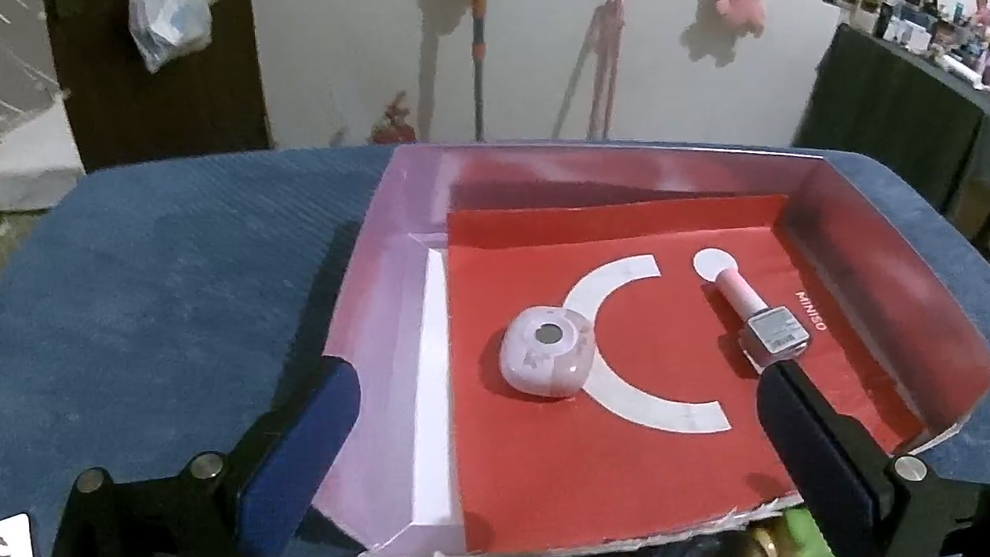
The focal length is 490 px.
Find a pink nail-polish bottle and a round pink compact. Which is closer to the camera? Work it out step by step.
Pink nail-polish bottle: at (764, 321), depth: about 25.7 cm
Round pink compact: at (548, 350), depth: about 22.9 cm
Compare the depths: 22.9 < 25.7
Closer: round pink compact
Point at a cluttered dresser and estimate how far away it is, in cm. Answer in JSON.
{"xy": [952, 101], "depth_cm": 88.6}
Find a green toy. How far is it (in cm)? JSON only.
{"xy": [807, 548], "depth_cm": 13.9}
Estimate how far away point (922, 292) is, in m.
0.232
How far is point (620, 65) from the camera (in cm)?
138.3
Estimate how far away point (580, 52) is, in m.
1.350
